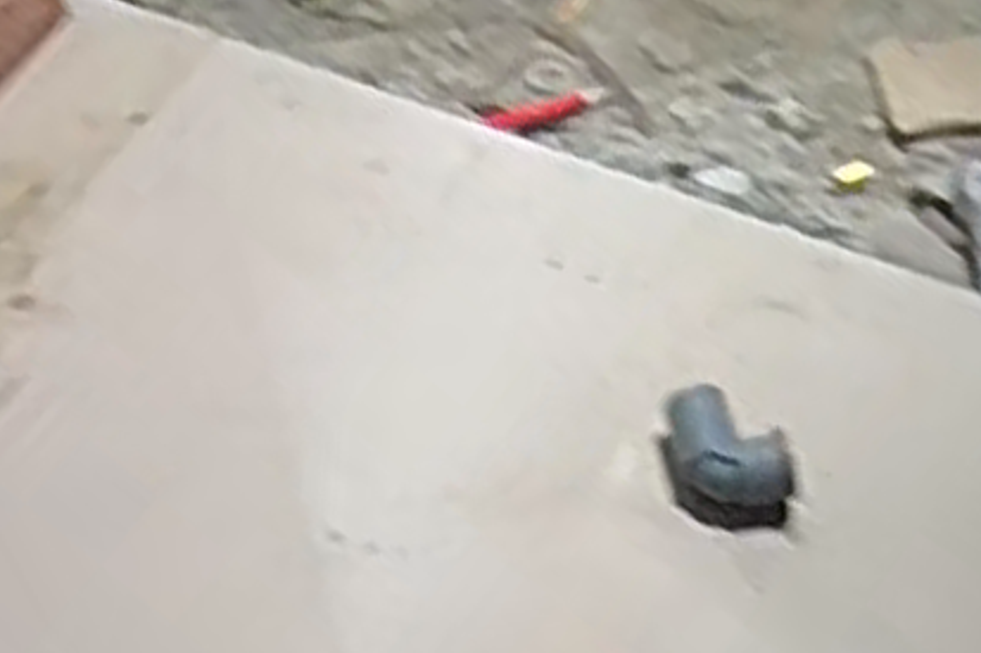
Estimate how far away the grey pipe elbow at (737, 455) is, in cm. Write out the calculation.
Opposite edges: (666, 402), (796, 496)
True span ≈ 7.0 cm
Span in pixels = sqrt((796 - 666)^2 + (496 - 402)^2) = 160 px
Focal length ≈ 1710 px
Depth = focal length * true span / span in pixels = 1710 * 7.0 / 160 = 74.8 cm
